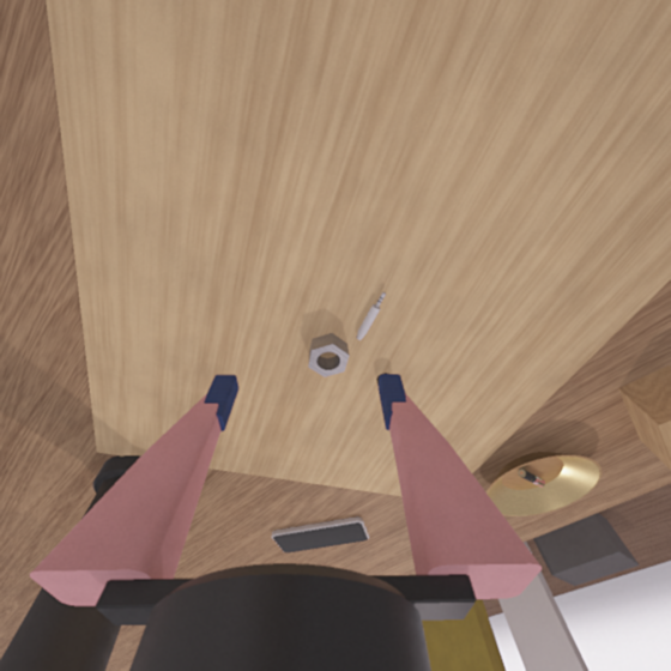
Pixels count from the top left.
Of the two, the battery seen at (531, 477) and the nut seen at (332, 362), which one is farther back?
The battery
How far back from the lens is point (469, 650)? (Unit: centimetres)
104.5 centimetres
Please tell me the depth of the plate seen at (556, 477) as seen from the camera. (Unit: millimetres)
426 millimetres
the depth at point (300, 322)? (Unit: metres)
0.267 metres
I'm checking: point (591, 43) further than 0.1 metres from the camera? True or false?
True
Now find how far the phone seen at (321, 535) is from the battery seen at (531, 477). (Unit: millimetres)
307 millimetres
